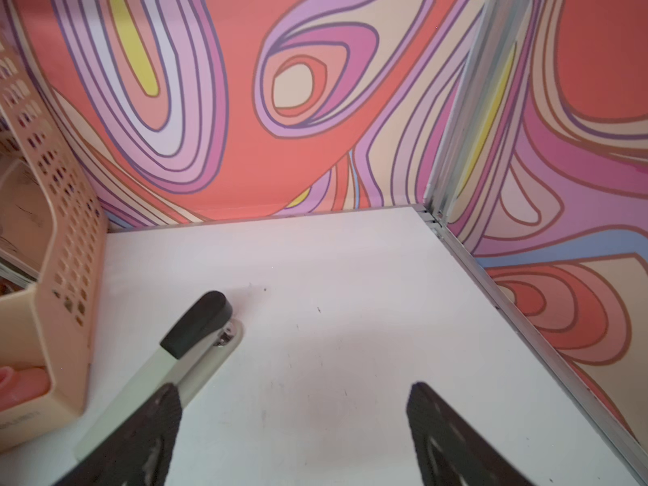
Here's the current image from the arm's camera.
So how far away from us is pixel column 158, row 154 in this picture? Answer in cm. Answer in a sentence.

Pixel column 158, row 154 has a depth from the camera of 39.0 cm.

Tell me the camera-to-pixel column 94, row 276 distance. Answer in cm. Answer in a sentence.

Relative to the camera, pixel column 94, row 276 sits at a depth of 31.4 cm.

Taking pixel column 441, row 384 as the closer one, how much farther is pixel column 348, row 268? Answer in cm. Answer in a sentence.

The range offset of pixel column 348, row 268 beyond pixel column 441, row 384 is 10.6 cm.

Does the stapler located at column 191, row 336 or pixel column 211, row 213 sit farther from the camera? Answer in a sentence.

Of the stapler located at column 191, row 336 and pixel column 211, row 213, the one with the larger depth is pixel column 211, row 213.

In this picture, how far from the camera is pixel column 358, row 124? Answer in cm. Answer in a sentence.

The camera sees pixel column 358, row 124 at a depth of 42.9 cm.

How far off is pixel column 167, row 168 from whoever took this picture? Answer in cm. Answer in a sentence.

The z-distance from the camera to pixel column 167, row 168 is 40.4 cm.

